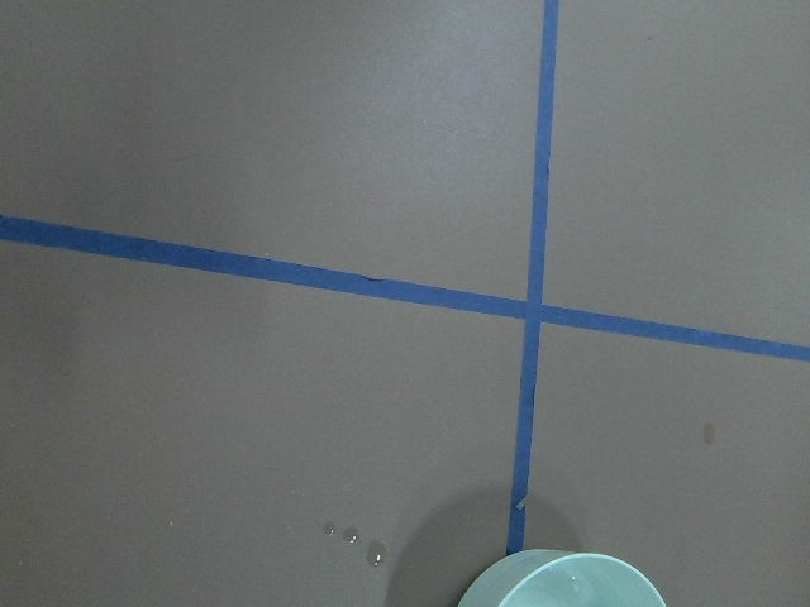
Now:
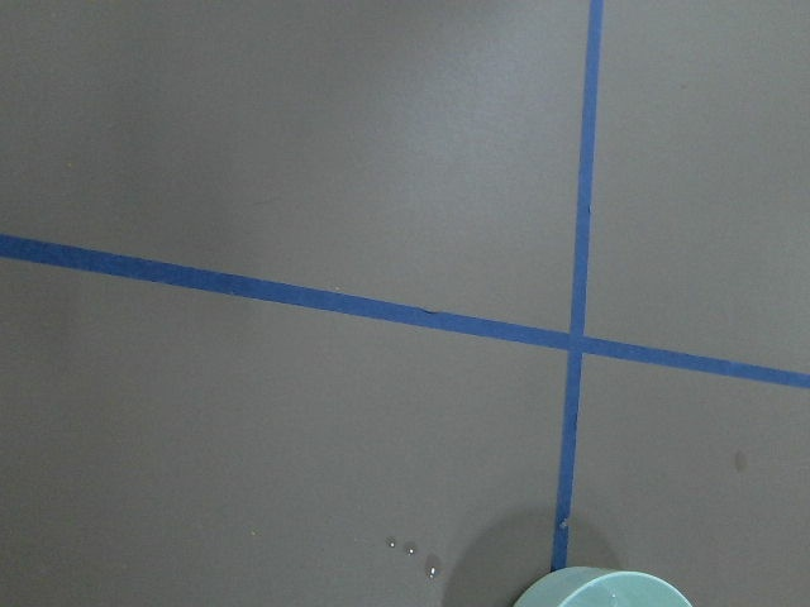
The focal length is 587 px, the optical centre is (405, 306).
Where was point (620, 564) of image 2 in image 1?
[581, 546]
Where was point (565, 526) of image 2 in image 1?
[522, 506]
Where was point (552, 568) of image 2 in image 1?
[508, 551]
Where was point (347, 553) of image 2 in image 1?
[282, 541]
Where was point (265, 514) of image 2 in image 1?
[188, 501]
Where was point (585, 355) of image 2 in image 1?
[543, 325]
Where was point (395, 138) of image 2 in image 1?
[331, 88]
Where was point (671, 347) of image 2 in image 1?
[636, 315]
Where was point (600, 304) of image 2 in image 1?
[559, 270]
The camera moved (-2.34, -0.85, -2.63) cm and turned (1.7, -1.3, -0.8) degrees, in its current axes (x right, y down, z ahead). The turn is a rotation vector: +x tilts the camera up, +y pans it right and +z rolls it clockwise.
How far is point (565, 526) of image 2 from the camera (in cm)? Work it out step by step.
In image 1: (522, 506)
Lens distortion: small
With the camera's turn undone = (522, 506) rotated by (-1.7, 1.3, 0.8) degrees = (534, 528)
Shift in x = 534 − 565 = -31 px
Pixels from centre = 534 − 405 = 129 px
Depth = (focal length × move right − pixels from centre × move ahead) / shift = (587 × (-2.34) − 129 × (-2.63)) / (-31) = (-1373.58 − (-339.27)) / (-31) = -1034.31 / (-31) = 33.4 cm
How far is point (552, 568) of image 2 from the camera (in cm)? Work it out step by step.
In image 1: (508, 551)
Lens distortion: small
With the camera's turn undone = (508, 551) rotated by (-1.7, 1.3, 0.8) degrees = (520, 574)
Shift in x = 520 − 552 = -32 px
Pixels from centre = 520 − 405 = 115 px
Depth = (focal length × move right − pixels from centre × move ahead) / shift = (587 × (-2.34) − 115 × (-2.63)) / (-32) = (-1373.58 − (-302.45)) / (-32) = -1071.13 / (-32) = 33.5 cm
